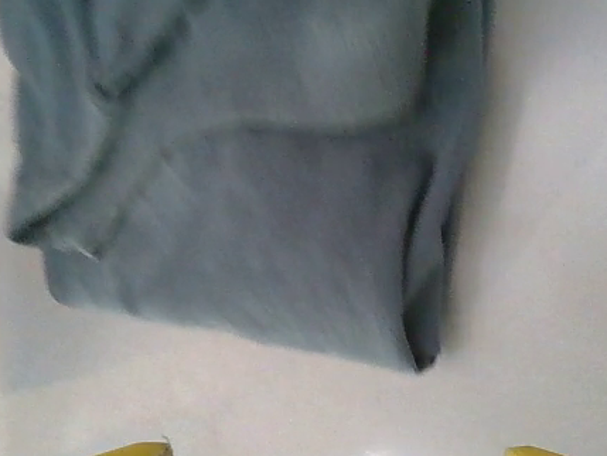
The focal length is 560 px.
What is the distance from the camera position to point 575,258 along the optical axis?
0.491 ft

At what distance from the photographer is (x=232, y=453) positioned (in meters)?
0.253

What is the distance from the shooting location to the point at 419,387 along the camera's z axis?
0.185m

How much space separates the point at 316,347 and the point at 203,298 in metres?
0.056

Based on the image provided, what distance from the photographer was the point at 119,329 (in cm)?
30.9

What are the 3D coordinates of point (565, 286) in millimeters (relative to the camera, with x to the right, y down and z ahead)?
(74, 16, 152)

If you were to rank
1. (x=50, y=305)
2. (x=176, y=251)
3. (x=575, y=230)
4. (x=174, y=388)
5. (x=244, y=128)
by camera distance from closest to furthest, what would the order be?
(x=575, y=230)
(x=244, y=128)
(x=176, y=251)
(x=174, y=388)
(x=50, y=305)

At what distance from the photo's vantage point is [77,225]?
26.4cm

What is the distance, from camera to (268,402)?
0.770 feet

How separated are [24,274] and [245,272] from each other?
0.817 feet

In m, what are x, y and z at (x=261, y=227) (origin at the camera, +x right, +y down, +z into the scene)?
(-0.014, 0.000, 0.192)

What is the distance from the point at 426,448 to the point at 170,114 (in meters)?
0.149

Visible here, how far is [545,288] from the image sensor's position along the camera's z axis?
15.5 centimetres

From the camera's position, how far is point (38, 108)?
264 mm

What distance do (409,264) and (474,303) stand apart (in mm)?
25

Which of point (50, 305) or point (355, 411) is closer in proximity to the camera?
point (355, 411)

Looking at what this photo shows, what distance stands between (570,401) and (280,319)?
0.316ft

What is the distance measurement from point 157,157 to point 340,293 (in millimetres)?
93

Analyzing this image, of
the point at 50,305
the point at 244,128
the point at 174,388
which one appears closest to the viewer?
the point at 244,128

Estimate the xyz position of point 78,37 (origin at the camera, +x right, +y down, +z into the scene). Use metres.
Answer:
(-0.089, -0.075, 0.231)

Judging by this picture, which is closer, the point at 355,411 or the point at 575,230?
the point at 575,230

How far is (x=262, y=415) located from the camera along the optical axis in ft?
0.779

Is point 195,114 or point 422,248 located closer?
point 422,248
